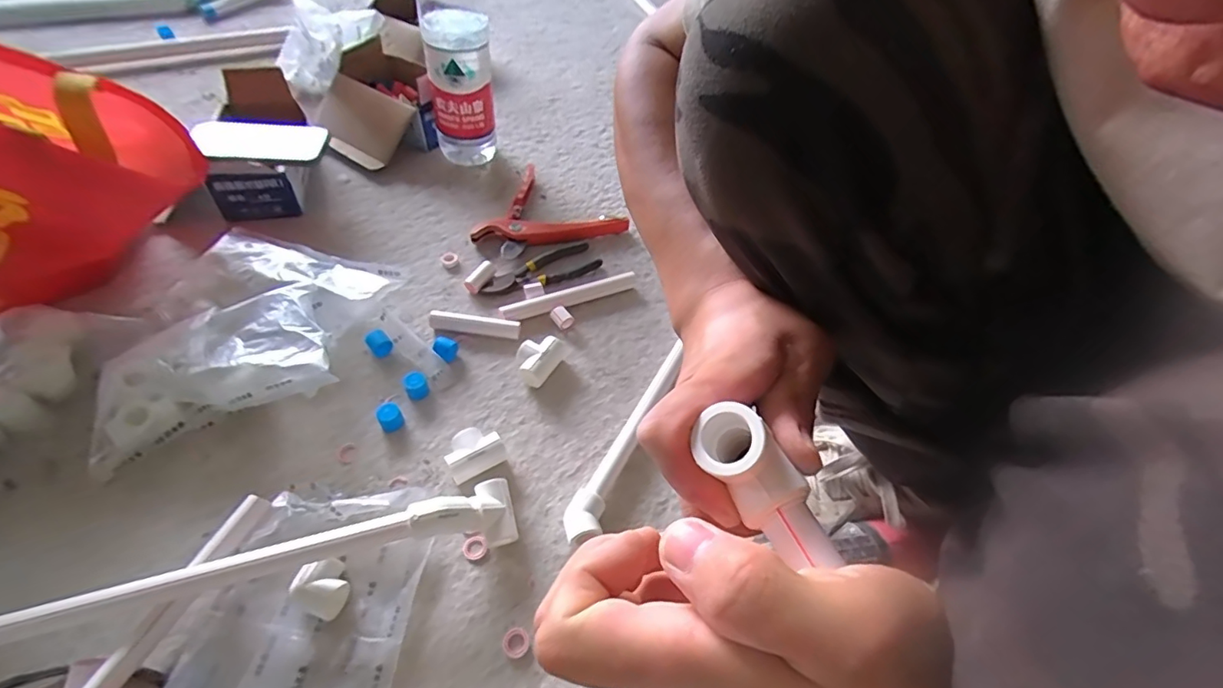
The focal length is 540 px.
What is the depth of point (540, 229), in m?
0.733
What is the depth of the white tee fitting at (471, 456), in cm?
52.2
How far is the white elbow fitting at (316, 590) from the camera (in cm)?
43.5
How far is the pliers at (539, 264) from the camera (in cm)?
69.0
